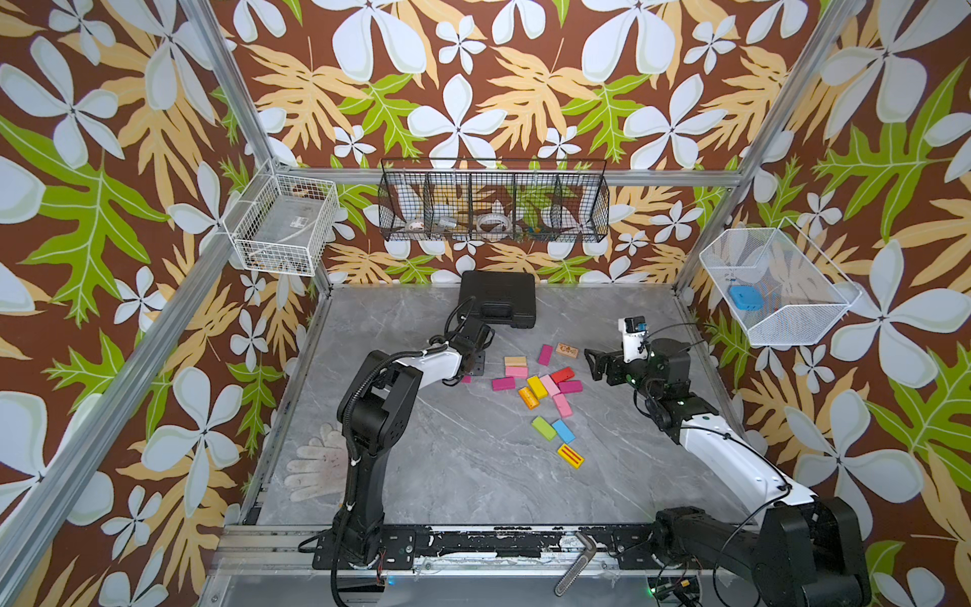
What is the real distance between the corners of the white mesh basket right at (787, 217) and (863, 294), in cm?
24.7
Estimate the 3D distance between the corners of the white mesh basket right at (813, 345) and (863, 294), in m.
0.126
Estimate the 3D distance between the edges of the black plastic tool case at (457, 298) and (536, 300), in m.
0.244
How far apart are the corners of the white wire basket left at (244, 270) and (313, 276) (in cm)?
14.3
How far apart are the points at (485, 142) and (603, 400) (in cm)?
71.6
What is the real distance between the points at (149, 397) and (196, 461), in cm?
17.8
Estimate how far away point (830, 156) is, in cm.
71.9
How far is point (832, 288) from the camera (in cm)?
69.9
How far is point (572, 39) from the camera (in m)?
0.732
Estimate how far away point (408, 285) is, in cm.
125.5
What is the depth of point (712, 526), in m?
0.586
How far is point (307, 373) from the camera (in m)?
1.033
